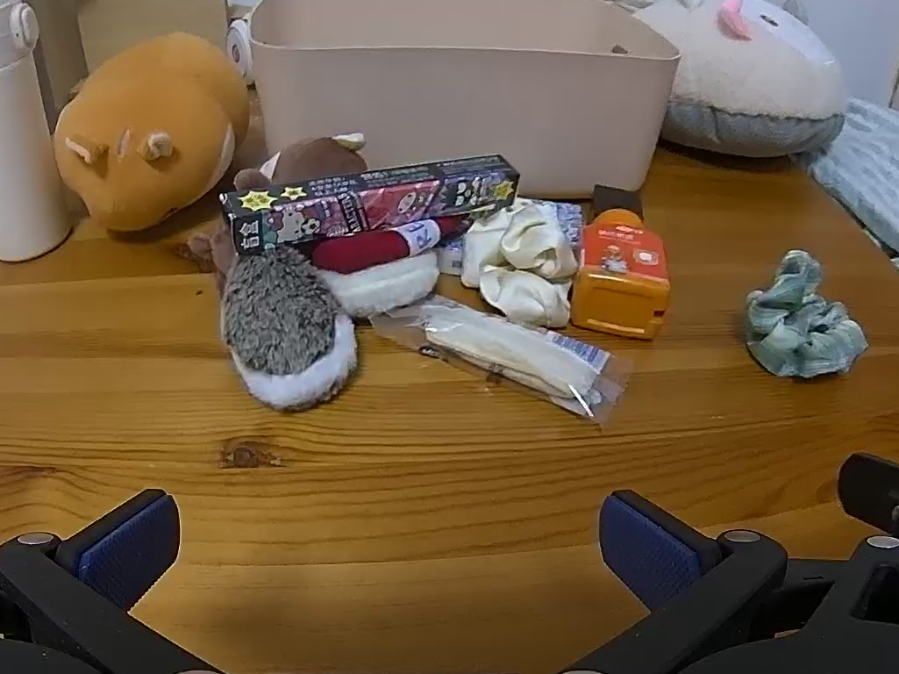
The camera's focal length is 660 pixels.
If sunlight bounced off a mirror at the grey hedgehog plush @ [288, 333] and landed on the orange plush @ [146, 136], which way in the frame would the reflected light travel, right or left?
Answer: Left
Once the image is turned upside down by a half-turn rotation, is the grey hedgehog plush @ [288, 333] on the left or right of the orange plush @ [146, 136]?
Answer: Left
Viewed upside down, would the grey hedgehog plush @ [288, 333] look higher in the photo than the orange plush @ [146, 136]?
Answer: Yes
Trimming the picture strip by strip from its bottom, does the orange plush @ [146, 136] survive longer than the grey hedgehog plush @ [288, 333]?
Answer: Yes
